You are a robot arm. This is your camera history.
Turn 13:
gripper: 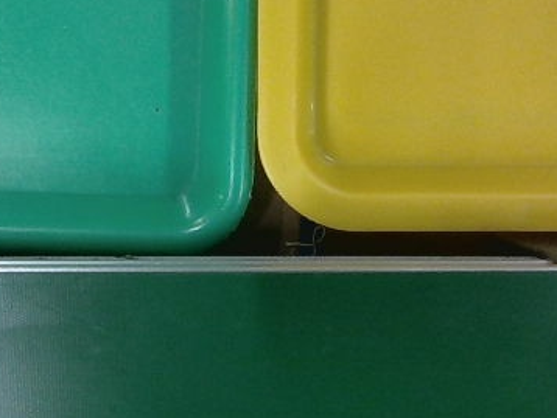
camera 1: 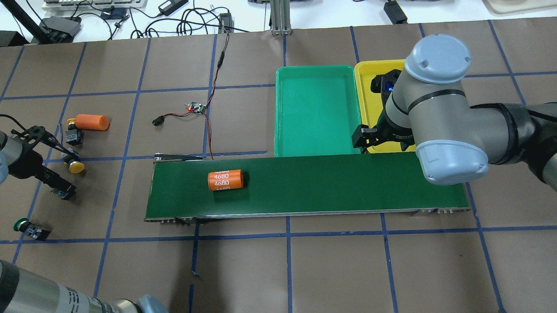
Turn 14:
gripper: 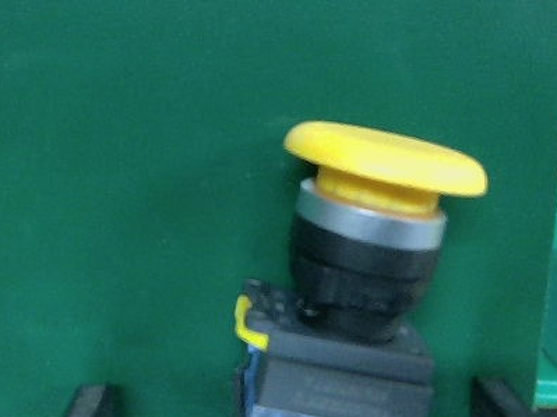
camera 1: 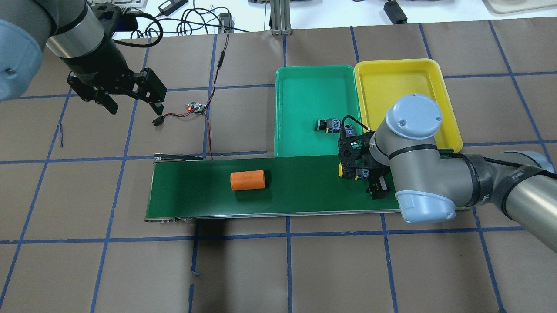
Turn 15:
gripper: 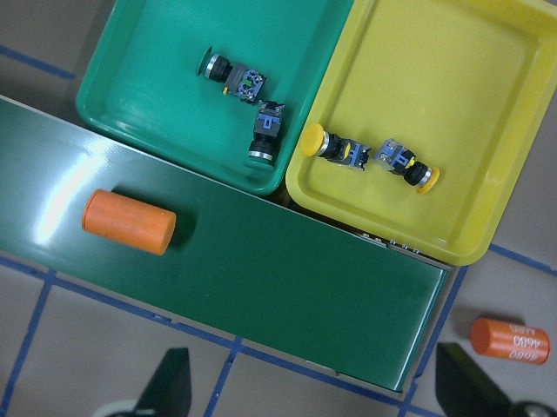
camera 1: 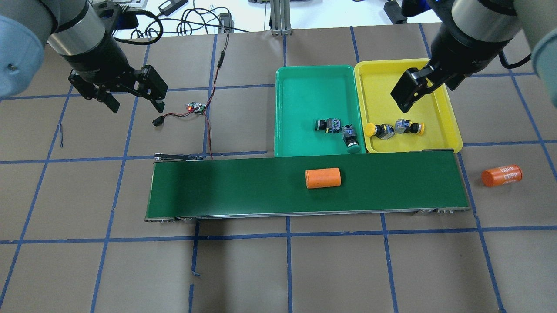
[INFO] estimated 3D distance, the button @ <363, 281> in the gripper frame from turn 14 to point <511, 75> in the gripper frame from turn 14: 0.058 meters
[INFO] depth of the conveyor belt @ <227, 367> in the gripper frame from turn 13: 0.229 meters
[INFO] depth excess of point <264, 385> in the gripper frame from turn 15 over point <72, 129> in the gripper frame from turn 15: 0.102 meters
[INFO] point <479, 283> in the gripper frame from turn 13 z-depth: 0.233 meters
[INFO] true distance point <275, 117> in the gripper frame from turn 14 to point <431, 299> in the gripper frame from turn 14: 0.054 meters
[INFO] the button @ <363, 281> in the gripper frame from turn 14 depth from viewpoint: 0.125 meters
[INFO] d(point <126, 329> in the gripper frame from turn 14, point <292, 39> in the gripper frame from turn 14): 0.072 meters
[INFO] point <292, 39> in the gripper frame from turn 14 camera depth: 0.135 meters
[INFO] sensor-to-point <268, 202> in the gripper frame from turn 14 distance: 0.141 meters
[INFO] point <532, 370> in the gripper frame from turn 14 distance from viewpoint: 0.157 meters
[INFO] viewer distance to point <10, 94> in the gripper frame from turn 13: 0.281 meters
